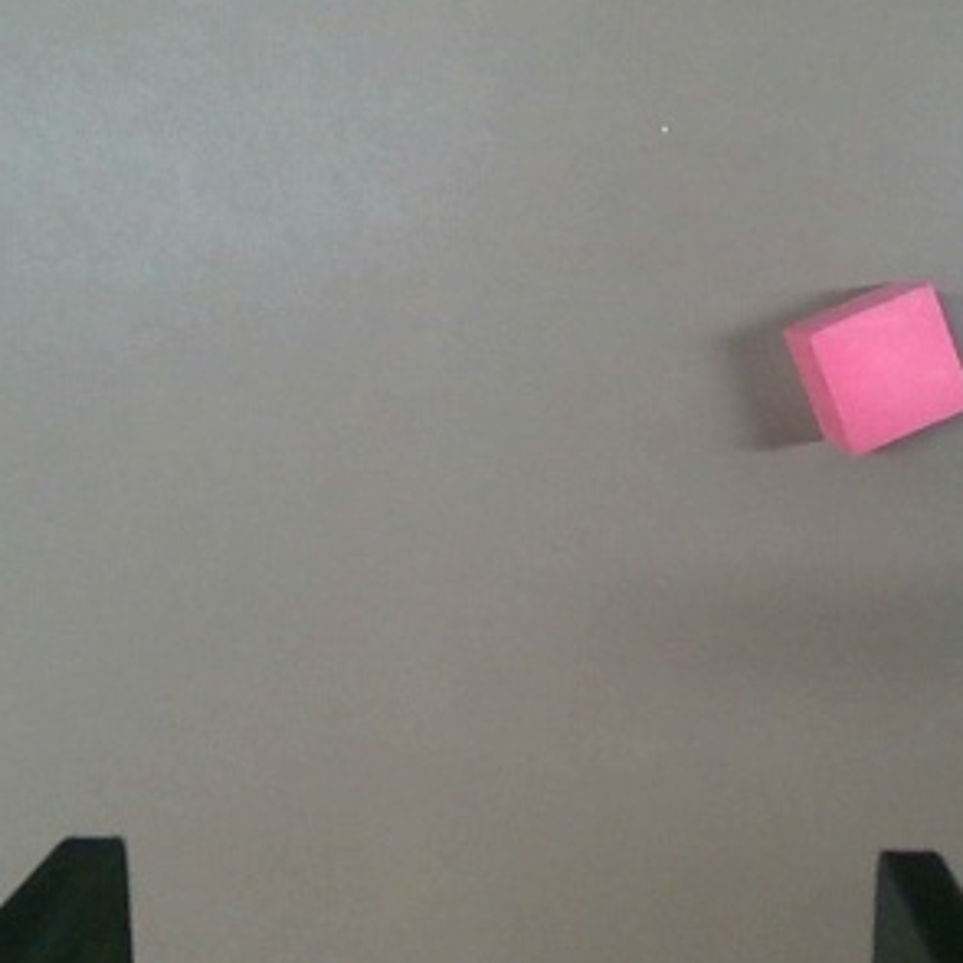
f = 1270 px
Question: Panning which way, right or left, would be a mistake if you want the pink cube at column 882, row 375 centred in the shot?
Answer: left

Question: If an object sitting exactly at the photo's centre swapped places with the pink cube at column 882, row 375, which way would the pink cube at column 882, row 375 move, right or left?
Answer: left

